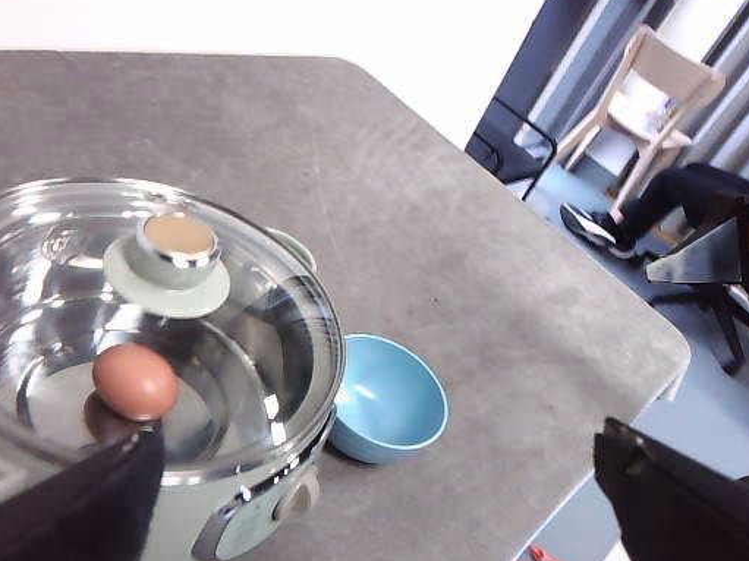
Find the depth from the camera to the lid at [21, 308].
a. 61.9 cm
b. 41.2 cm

b

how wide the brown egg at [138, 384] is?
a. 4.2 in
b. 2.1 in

b

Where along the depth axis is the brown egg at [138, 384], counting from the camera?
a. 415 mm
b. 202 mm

a

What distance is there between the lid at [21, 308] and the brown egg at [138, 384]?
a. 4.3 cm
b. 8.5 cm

b

